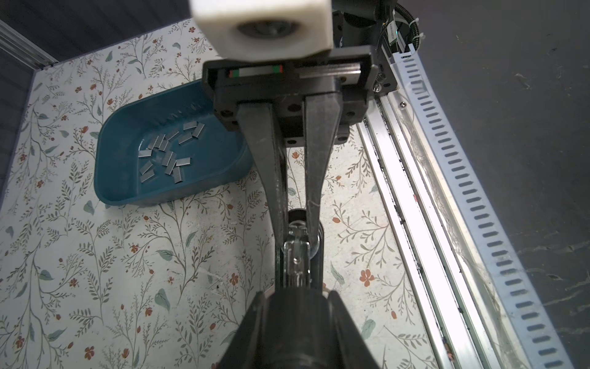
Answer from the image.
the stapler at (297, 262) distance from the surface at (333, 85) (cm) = 8.9
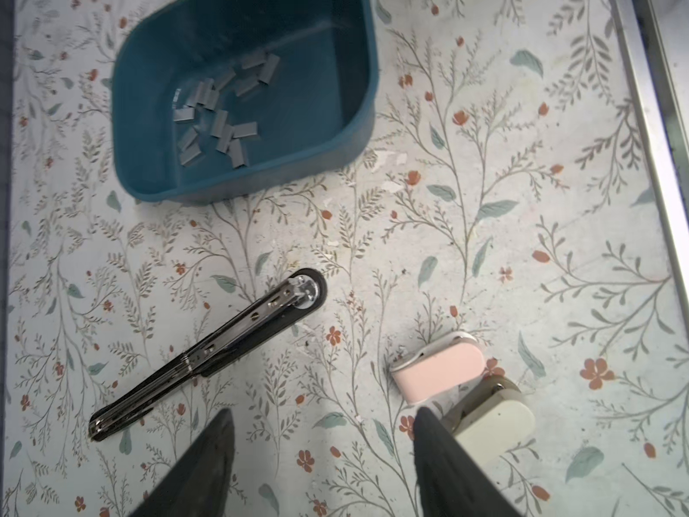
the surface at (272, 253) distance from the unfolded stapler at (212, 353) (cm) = 10.1
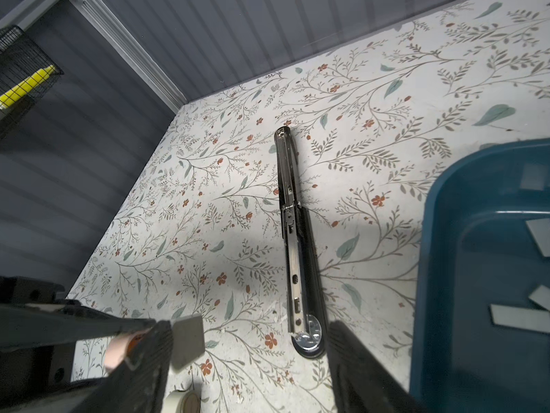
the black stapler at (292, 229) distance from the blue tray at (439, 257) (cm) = 13.4
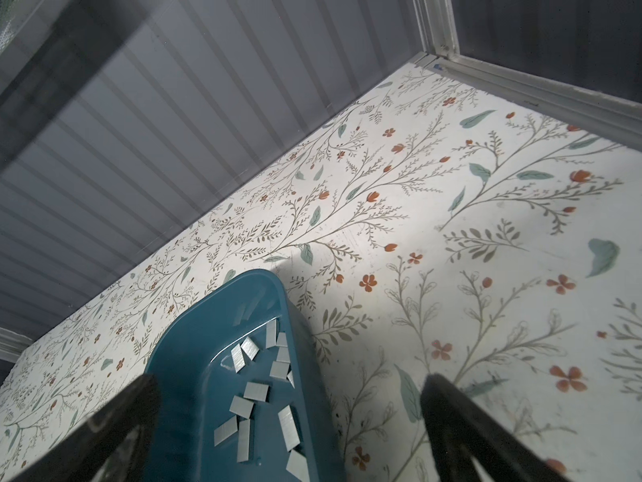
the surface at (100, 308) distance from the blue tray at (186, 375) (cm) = 42.9
